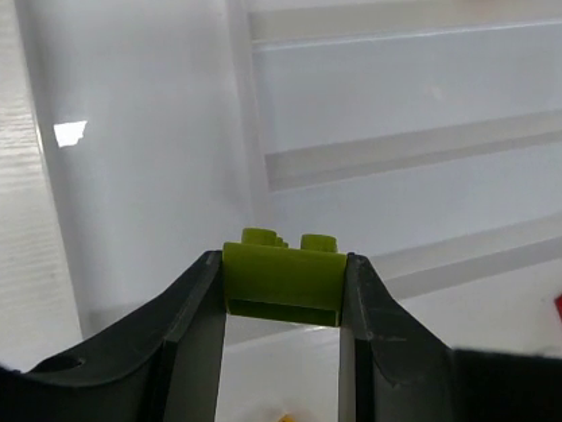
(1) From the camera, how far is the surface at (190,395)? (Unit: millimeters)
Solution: 104
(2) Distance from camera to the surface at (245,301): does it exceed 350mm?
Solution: no
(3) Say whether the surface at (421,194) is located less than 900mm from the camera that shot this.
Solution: yes
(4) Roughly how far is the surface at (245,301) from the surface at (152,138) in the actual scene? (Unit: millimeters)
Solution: 180
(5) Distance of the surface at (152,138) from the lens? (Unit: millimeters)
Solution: 298
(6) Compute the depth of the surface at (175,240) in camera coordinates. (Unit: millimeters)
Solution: 313
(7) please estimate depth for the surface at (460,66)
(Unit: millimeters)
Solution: 343
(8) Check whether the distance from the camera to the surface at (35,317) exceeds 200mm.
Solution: yes
